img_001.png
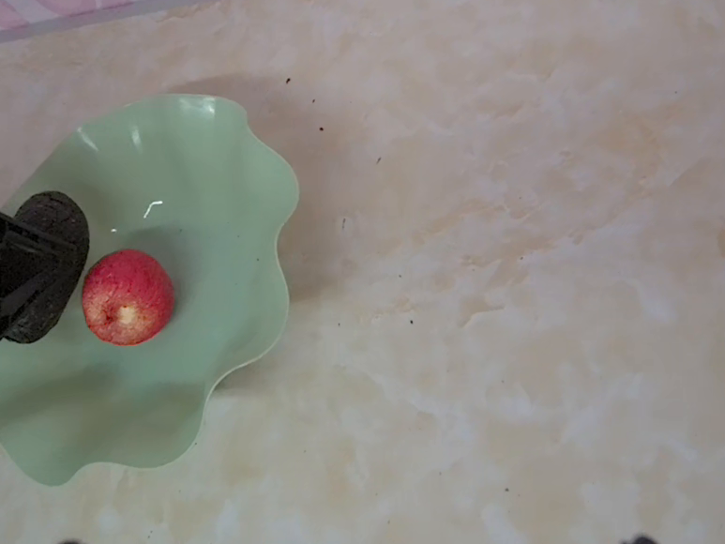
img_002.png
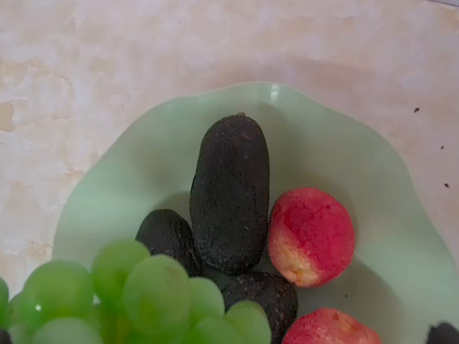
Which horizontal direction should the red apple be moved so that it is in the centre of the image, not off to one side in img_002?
left
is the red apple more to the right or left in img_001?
left
